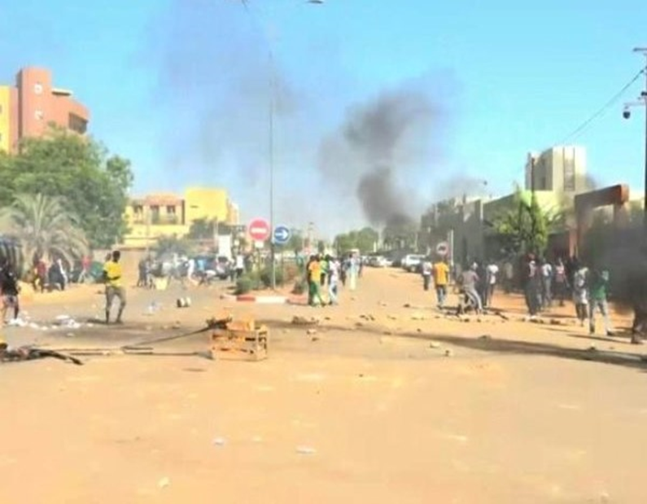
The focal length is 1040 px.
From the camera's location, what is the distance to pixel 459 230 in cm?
6259

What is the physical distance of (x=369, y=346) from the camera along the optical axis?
56.7ft

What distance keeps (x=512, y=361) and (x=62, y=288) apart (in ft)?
107

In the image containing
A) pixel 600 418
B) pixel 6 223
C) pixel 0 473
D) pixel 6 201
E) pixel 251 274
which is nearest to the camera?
pixel 0 473

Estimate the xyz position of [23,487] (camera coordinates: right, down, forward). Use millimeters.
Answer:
(-1896, 1485, 6590)

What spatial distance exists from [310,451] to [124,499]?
1912mm

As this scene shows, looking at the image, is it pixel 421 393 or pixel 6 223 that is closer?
pixel 421 393

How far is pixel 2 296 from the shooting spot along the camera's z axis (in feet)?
67.5

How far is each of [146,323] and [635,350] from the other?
399 inches

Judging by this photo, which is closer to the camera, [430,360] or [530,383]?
[530,383]

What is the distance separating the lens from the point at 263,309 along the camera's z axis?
2827 cm

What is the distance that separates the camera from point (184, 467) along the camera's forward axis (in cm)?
728

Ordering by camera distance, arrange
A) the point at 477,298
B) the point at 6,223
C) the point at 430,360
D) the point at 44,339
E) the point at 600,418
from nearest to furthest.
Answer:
the point at 600,418 → the point at 430,360 → the point at 44,339 → the point at 477,298 → the point at 6,223

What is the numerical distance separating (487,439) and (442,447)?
0.60 m

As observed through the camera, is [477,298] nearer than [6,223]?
Yes

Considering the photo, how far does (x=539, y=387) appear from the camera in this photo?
12016mm

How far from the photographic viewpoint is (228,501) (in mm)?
6316

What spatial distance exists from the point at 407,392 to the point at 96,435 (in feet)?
13.3

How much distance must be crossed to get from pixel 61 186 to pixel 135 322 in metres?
50.6

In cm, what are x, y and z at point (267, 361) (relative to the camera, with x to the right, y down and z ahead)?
(-79, 152, 1459)

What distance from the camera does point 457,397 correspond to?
36.2ft

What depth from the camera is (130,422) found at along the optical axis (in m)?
9.20

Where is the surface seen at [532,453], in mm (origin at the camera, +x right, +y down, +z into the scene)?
(1604, 1548, 8008)
